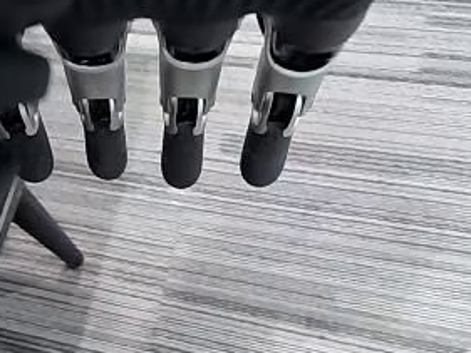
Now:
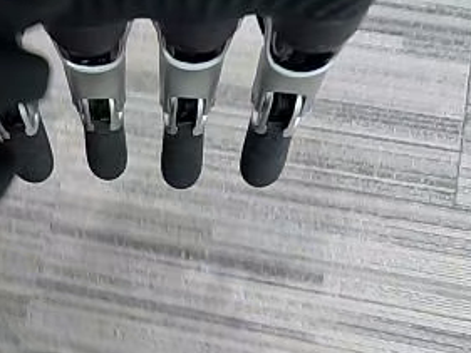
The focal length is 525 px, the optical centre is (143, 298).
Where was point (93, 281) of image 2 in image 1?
[207, 348]
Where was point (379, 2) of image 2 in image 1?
out of view
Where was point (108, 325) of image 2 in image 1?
out of view
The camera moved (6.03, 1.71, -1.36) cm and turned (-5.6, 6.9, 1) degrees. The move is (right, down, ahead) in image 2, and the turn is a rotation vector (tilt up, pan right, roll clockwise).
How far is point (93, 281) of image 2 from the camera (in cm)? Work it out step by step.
In image 1: (207, 348)
Lens distortion: small
Without the rotation = (207, 348) rotated by (5.6, -6.9, -1) degrees = (144, 296)
Parallax in x = 144 − 93 = 51 px
Pixels from centre = 144 − 143 = 1 px
Depth = (focal length × move right − pixels from centre × move ahead) / parallax = (525 × 6.03 − 1 × (-1.36)) / 51 = (3165.75 − (-1.36)) / 51 = 3167.11 / 51 = 62.1 cm
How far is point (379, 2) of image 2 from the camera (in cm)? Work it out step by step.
In image 1: out of view, so can't triangulate
Depth by eye ≈ 65.0 cm
